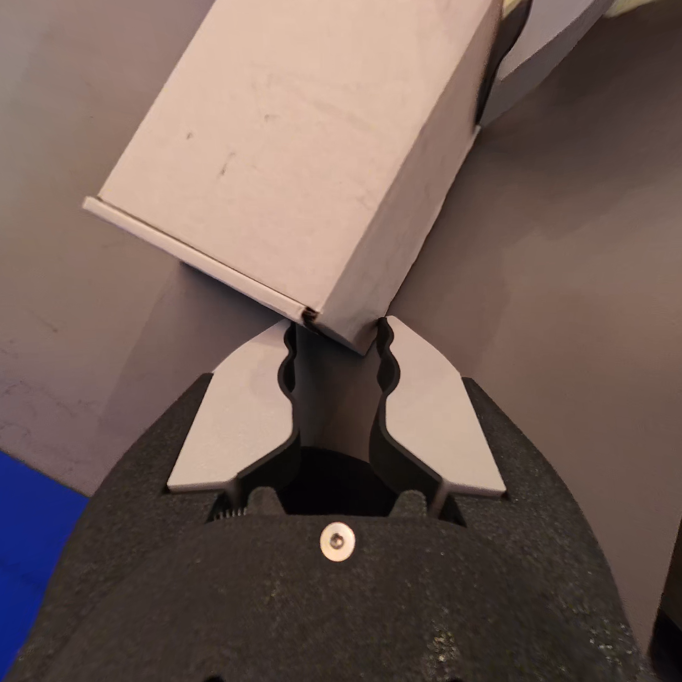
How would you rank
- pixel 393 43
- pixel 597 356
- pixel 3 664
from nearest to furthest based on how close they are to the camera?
pixel 3 664 < pixel 393 43 < pixel 597 356

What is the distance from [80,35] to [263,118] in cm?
21.4

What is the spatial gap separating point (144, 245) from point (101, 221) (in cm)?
3.4

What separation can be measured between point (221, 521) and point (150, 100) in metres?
0.25

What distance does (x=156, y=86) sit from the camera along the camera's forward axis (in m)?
0.18

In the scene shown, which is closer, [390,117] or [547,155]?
[390,117]

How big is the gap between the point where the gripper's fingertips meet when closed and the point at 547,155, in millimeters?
142

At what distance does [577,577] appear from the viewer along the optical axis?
0.05 metres

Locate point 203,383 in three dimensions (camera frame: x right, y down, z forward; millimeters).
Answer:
(-42, 13, 88)

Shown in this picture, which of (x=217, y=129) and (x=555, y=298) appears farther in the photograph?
(x=555, y=298)

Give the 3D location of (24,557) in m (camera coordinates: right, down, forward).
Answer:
(-0.119, 0.081, 0.107)

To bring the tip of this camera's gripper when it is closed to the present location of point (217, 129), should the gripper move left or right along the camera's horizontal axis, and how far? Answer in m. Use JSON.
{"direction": "left", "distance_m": 0.047}

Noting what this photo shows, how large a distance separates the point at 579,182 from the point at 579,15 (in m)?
0.07

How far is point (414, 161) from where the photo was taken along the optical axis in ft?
0.35

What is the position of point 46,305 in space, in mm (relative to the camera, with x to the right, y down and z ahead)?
(-179, -21, 174)

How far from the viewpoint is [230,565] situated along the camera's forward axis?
4.6cm

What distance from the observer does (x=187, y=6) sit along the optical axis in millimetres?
190

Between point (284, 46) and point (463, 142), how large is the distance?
90 millimetres

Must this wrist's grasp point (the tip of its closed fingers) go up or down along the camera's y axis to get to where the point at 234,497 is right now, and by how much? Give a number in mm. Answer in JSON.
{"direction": "down", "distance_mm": 43}

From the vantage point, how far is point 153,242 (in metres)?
0.11

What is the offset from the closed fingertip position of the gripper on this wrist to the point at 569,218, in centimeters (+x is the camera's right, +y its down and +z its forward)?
(11.8, -5.4, 0.2)

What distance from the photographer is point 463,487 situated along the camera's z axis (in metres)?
0.06

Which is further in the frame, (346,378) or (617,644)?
(346,378)

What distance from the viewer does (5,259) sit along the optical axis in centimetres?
18.1

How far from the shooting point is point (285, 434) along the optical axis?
0.07 metres

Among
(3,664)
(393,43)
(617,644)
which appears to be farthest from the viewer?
(393,43)

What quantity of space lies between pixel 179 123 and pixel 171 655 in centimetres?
15.4
